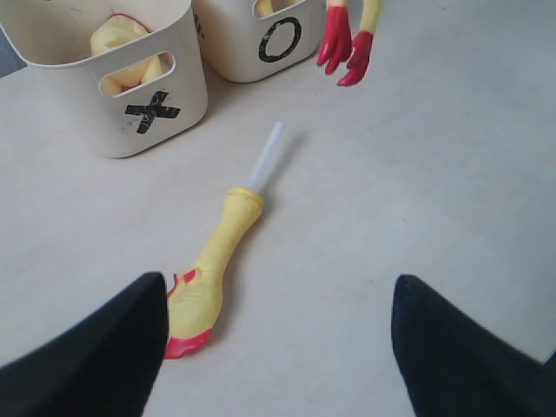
the white tube at pixel column 266, row 158 side relative to gripper (left/right):
left
the white tube at pixel column 266, row 158 forward separation from the jaw tips along the gripper's pointing direction (meters):
0.377
